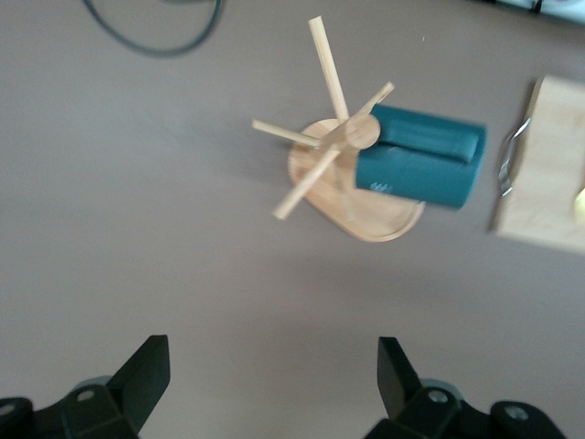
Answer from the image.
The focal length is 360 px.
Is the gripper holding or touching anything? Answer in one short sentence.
No, the gripper's black jaws are open and not holding or touching anything.
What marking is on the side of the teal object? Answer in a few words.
A small, light-coloured mark
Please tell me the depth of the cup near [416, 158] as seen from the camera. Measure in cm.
28.2 centimeters.
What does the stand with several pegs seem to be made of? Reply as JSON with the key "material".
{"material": "wood"}
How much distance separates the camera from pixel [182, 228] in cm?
53.2 centimeters.
